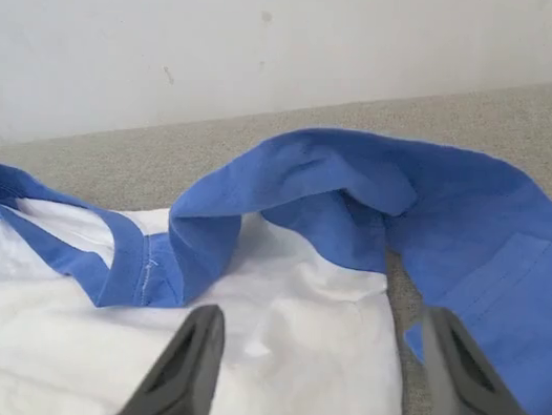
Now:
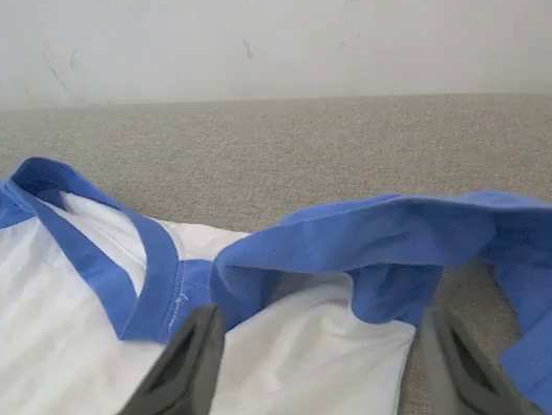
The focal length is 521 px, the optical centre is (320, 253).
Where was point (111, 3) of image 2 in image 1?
[28, 41]
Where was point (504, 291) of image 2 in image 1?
[411, 278]
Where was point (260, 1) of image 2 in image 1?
[176, 28]
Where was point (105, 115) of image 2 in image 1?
[26, 150]
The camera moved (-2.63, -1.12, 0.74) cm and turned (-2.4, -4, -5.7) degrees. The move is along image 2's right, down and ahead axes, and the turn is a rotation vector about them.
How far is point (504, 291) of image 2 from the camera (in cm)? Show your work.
Match in image 1: (411, 278)
Lens distortion: small
With the camera's turn undone = (411, 278) rotated by (2.4, 4, 5.7) degrees = (447, 267)
Shift in x = 447 - 504 = -57 px
Pixels from centre = 447 - 320 = 127 px
Depth = (focal length × move right - pixels from centre × move ahead) / shift = (521 × (-2.63) - 127 × 0.74) / (-57) = (-1370.23 - 93.98) / (-57) = -1464.21 / (-57) = 25.7 cm
